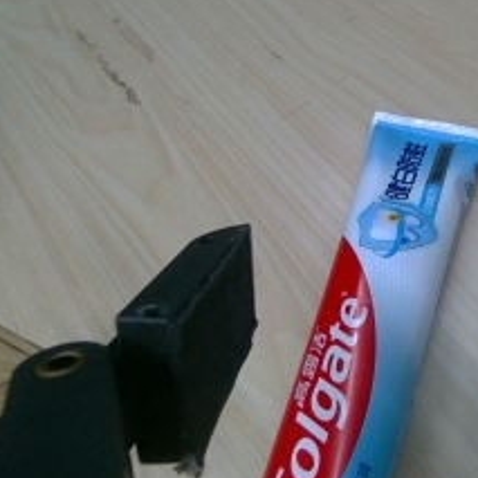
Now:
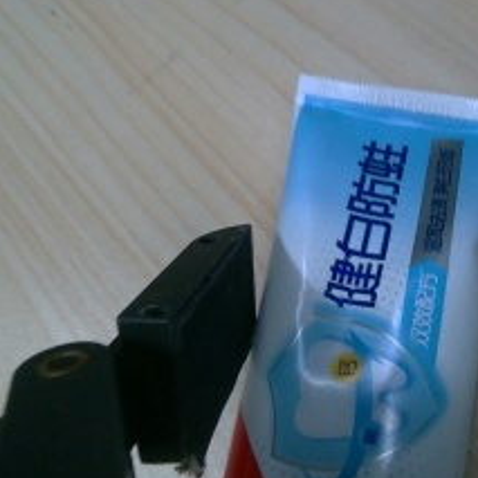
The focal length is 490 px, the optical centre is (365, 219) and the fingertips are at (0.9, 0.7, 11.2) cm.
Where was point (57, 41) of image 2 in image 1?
[243, 93]
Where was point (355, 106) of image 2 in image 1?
[402, 126]
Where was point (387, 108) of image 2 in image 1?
[418, 128]
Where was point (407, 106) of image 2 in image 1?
[428, 127]
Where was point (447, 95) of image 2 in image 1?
[448, 123]
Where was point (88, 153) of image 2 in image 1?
[258, 145]
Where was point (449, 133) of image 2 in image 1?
[448, 140]
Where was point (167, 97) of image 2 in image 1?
[301, 121]
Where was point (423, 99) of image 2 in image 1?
[436, 125]
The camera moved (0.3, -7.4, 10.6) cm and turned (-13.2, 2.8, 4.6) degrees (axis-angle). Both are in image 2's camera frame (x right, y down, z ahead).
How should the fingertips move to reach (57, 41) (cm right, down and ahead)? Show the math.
In image 1: (243, 93)
Lens distortion: small
Without the rotation = (243, 93) rotated by (13.2, -2.8, -4.6) degrees = (189, -27)
Parallax in x = 189 - 57 = 132 px
Pixels from centre = 189 - 365 = -176 px
Depth = (focal length × move right - pixels from centre × move ahead) / parallax = (490 × 0.3 - (-176) × 10.6) / 132 = (147 - (-1865.6)) / 132 = 2012.6 / 132 = 15.2 cm
Right of the camera = (x - centre x) × depth / focal length = (57 - 365) × 15.2 / 490 = -9.6 cm
Down from the camera = (y - centre y) × depth / focal length = (41 - 219) × 15.2 / 490 = -5.5 cm
Offset = (right, down, depth) - fingertips = (-9.6, -5.5, 15.2) - (0.9, 0.7, 11.2) = (-10.5, -6.2, 4.0) cm
Between the fingers? no
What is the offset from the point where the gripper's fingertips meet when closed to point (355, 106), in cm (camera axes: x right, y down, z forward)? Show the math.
In image 1: (402, 126)
Lens distortion: small
Without the rotation = (402, 126) rotated by (13.2, -2.8, -4.6) degrees = (367, 0)
Parallax in y = 0 - 106 = -106 px
Pixels from centre = 0 - 219 = -219 px
Depth = (focal length × move down - pixels from centre × move ahead) / parallax = (490 × (-7.4) - (-219) × 10.6) / (-106) = (-3626 - (-2321.4)) / (-106) = -1304.6 / (-106) = 12.3 cm
Right of the camera = (x - centre x) × depth / focal length = (355 - 365) × 12.3 / 490 = -0.3 cm
Down from the camera = (y - centre y) × depth / focal length = (106 - 219) × 12.3 / 490 = -2.8 cm
Offset = (right, down, depth) - fingertips = (-0.3, -2.8, 12.3) - (0.9, 0.7, 11.2) = (-1.2, -3.5, 1.1) cm
Between the fingers? no
